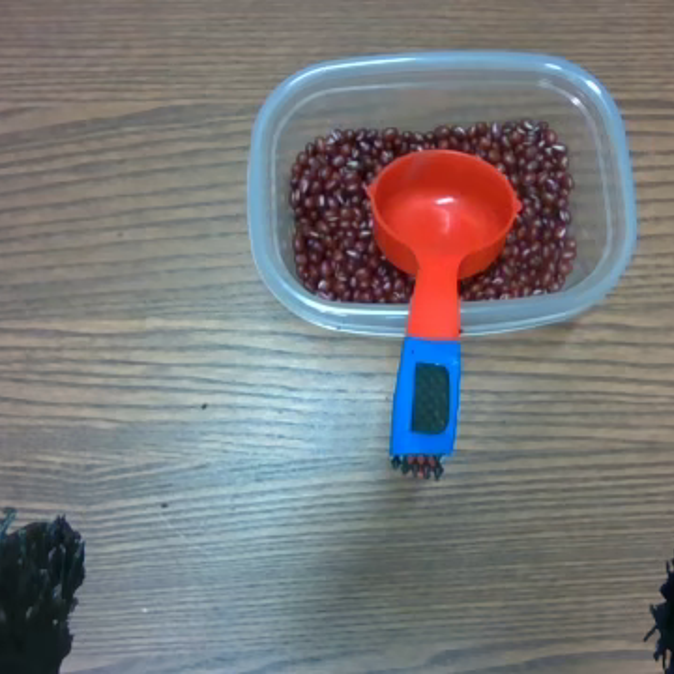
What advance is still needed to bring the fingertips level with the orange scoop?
Approximately 22.3 cm.
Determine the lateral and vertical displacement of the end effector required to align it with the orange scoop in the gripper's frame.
Right by 2.8 cm and up by 1.0 cm.
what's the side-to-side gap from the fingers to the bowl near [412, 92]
Right by 1.3 cm.
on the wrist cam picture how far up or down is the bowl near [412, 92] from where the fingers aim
Up by 5.7 cm.
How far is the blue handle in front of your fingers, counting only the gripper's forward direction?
Approximately 11.8 cm.
